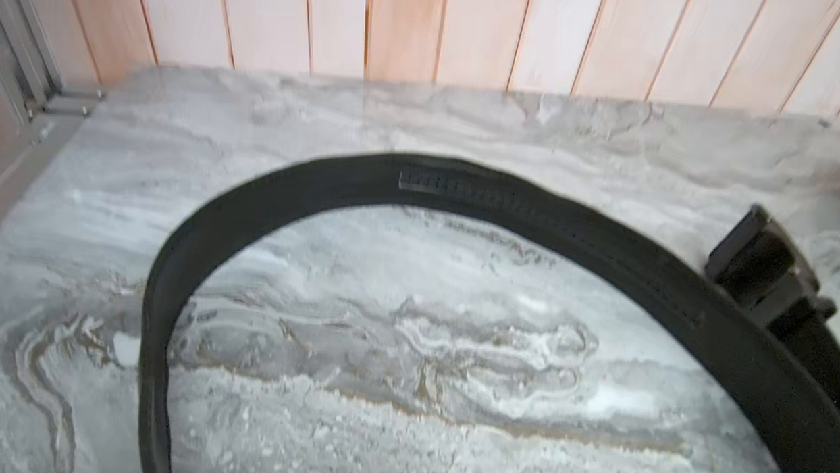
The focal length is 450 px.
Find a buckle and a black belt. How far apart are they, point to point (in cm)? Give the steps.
Buckle: at (759, 267), depth ≈ 24.0 cm
Black belt: at (745, 321), depth ≈ 20.7 cm
Offset across the image ≈ 4.1 cm
Depth offset = 24.0 − 20.7 = 3.3 cm
Distance = √(offset across the image² + depth offset²) = √(4.1² + 3.3²) = 5.3 cm
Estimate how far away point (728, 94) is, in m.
0.439
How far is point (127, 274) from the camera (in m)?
0.233
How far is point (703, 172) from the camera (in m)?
0.345
